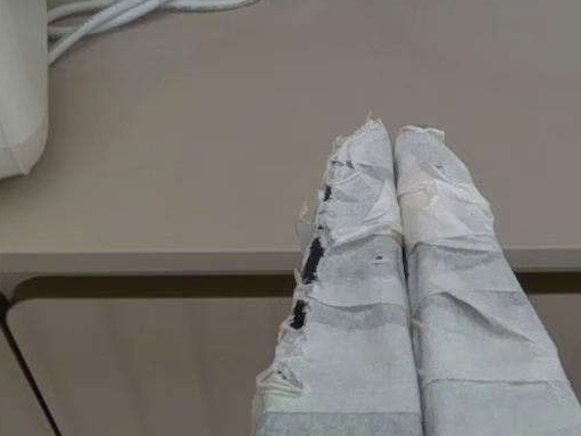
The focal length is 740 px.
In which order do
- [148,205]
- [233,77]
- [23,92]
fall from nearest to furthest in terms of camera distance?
[23,92]
[148,205]
[233,77]

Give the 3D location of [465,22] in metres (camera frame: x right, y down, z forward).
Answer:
(0.121, -0.135, 0.504)

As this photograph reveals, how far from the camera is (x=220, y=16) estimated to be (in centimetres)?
51.0

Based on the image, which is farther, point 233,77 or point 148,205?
point 233,77

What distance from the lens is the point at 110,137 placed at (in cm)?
43.2

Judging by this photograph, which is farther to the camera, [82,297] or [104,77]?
[104,77]

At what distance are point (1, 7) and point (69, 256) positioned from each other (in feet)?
0.41

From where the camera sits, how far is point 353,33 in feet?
1.63

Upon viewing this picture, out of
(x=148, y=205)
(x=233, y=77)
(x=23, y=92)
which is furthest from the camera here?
(x=233, y=77)

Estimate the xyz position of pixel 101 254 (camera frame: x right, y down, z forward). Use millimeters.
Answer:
(-93, 18, 376)

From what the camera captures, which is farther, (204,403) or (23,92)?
(204,403)

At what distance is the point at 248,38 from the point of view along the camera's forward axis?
493 mm

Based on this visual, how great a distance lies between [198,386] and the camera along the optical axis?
45.7cm

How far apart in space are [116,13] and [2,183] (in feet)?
0.50

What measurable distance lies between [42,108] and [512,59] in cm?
29.1

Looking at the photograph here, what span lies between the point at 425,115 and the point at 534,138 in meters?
0.07

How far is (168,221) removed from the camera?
388 mm

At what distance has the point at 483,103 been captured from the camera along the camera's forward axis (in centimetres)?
44.6

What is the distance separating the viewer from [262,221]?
0.39 meters

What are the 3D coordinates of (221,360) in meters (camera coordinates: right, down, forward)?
(-0.039, 0.082, 0.435)

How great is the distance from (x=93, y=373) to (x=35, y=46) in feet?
0.63

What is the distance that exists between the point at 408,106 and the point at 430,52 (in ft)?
0.19

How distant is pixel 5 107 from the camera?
1.117 feet
